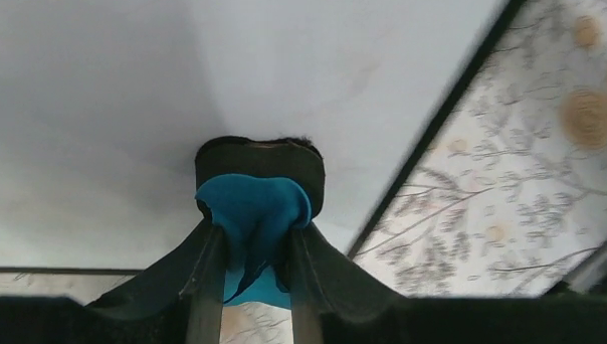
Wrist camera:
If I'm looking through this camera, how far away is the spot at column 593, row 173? ~27.8 cm
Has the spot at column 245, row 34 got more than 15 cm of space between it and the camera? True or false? false
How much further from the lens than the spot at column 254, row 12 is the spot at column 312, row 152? ~2.9 cm
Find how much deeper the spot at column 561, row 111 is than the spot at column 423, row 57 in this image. ~15.8 cm
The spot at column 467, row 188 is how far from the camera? ~25.9 cm
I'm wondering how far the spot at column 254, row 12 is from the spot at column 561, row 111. ~24.4 cm
